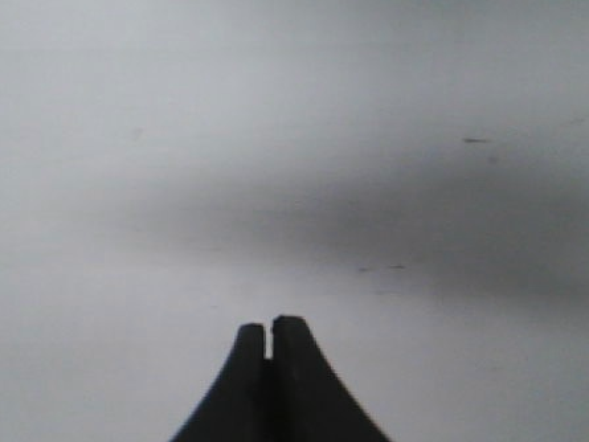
pixel column 417, row 289 depth (mm) ... 233
pixel column 584, row 413 range from camera (mm) ... 254
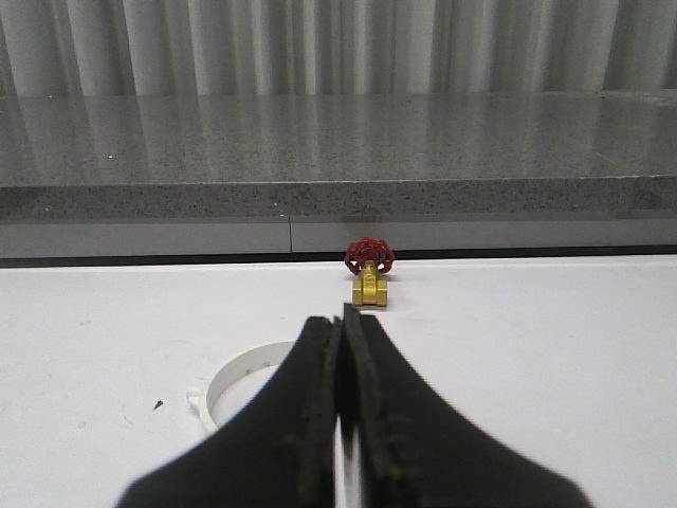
pixel column 236, row 406 depth (mm) ... 384
pixel column 200, row 90 range from camera (mm) ... 1097
